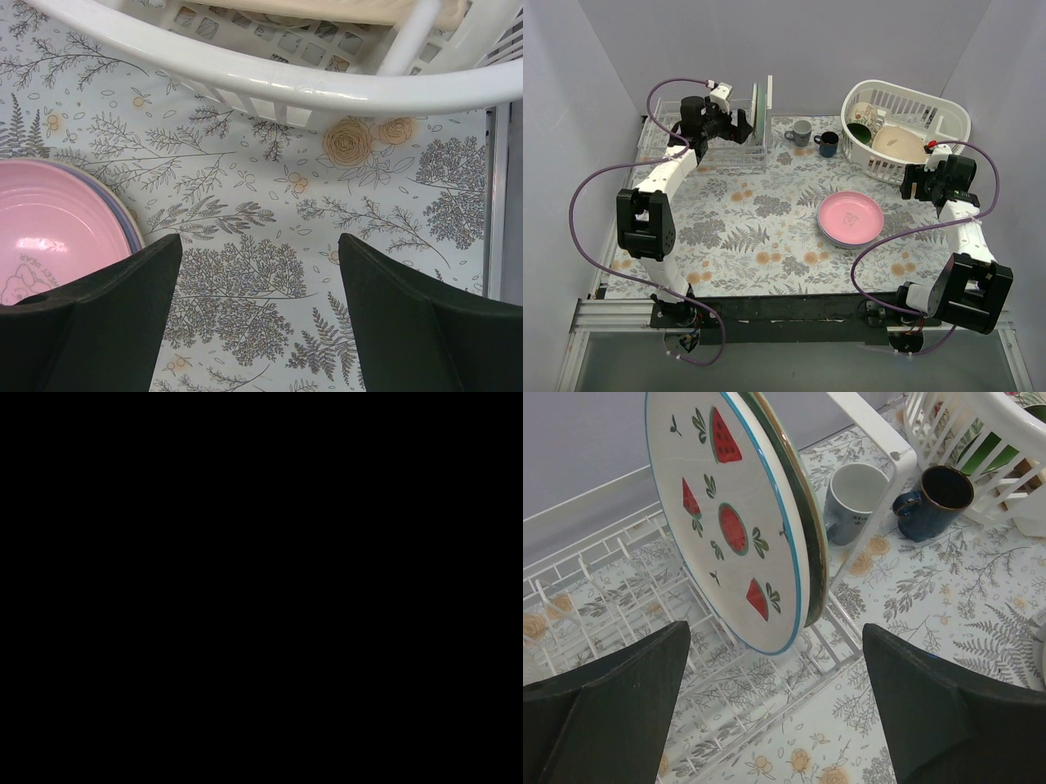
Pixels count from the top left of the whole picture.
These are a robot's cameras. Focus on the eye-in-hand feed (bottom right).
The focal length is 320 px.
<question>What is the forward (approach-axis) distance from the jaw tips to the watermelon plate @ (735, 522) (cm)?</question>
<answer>9.5 centimeters.</answer>
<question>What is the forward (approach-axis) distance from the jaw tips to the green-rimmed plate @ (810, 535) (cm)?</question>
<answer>3.8 centimeters.</answer>
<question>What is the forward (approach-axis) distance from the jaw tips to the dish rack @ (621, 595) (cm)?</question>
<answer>14.8 centimeters.</answer>
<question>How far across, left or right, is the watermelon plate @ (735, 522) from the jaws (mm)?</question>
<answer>28 millimeters to the left.</answer>
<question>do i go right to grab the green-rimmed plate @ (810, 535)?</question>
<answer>Yes.</answer>
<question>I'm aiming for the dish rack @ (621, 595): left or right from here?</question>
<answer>Left.</answer>
